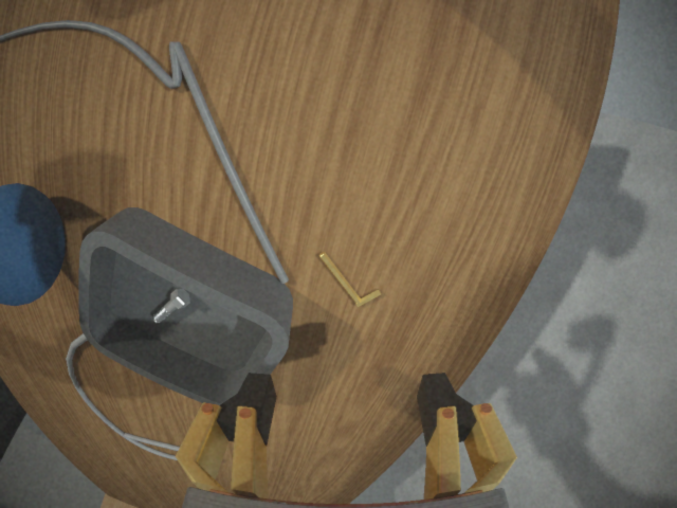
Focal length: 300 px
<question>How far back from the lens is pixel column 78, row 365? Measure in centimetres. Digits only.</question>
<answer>18.8</answer>
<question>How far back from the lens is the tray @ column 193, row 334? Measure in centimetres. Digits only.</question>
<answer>16.5</answer>
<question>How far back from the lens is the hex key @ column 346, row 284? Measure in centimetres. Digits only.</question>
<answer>15.2</answer>
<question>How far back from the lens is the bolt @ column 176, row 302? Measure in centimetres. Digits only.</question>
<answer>14.2</answer>
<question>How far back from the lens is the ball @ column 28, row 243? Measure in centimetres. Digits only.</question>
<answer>8.8</answer>
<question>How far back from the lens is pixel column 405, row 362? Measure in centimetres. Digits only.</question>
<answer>18.7</answer>
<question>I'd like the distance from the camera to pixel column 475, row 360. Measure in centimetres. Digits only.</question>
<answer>19.3</answer>
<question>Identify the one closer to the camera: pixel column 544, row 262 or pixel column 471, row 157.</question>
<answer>pixel column 471, row 157</answer>
